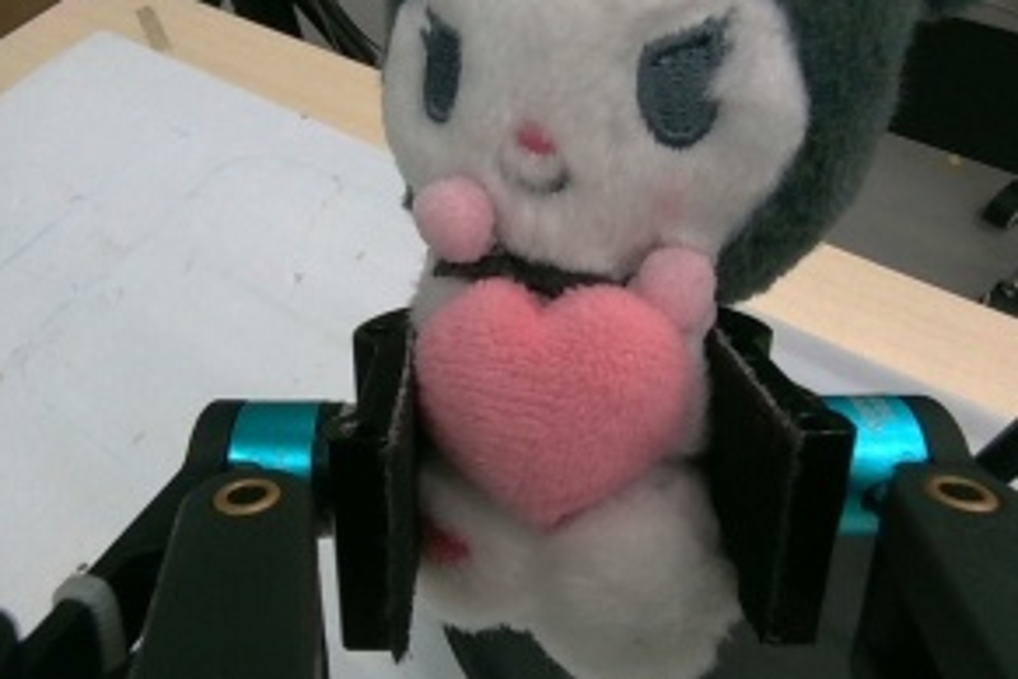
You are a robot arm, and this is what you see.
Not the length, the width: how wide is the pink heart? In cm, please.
~2.8 cm
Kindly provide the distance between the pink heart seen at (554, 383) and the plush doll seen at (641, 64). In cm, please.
~3.3 cm
